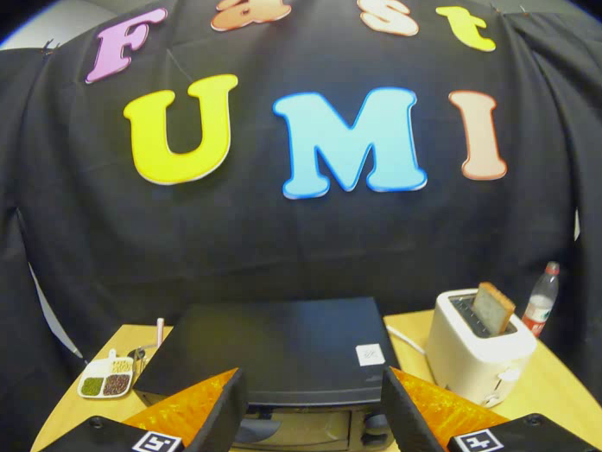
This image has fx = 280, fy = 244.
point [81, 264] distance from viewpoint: 698 millimeters.
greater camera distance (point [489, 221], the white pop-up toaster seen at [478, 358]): Point [489, 221].
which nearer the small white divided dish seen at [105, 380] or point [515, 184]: The small white divided dish seen at [105, 380].
